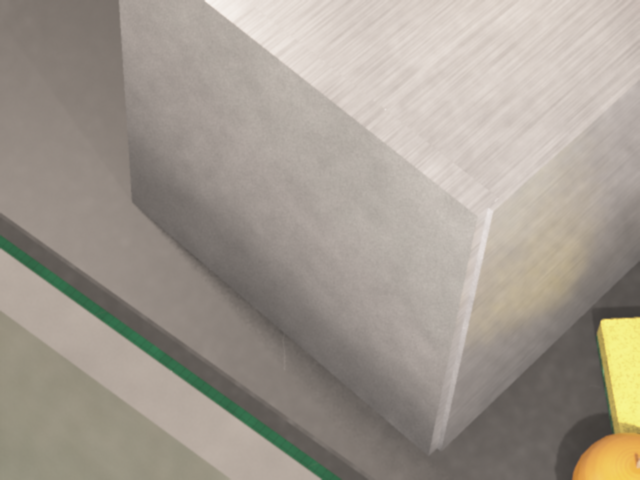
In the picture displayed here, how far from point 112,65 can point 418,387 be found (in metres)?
0.376

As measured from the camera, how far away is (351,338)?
1249mm

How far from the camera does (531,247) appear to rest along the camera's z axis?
113.9cm

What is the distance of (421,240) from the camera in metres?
1.099

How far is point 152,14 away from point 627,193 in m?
0.318

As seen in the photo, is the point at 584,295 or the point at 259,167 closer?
the point at 259,167

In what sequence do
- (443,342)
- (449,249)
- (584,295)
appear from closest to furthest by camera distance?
(449,249) < (443,342) < (584,295)

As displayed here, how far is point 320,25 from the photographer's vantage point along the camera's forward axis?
3.620ft

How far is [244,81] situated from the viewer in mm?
1135

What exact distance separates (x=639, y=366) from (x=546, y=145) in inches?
10.96

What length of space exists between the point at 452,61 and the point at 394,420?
0.947 ft

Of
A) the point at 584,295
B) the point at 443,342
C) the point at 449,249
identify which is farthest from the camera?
the point at 584,295

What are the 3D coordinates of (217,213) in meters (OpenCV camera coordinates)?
(-0.067, -0.017, 1.280)

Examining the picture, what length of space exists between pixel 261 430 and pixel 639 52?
1.089 m

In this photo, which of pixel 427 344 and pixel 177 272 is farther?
pixel 177 272

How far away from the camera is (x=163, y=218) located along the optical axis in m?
1.351

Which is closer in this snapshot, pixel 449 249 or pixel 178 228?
pixel 449 249

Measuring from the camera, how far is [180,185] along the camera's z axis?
129.5 cm

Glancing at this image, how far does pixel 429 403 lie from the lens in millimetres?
1225

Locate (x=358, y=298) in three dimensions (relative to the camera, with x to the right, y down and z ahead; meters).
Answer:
(0.024, 0.036, 1.205)

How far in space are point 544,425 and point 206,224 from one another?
261 mm

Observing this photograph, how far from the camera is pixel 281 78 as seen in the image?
1100 mm

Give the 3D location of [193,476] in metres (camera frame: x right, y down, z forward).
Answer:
(-0.046, 0.086, 0.711)
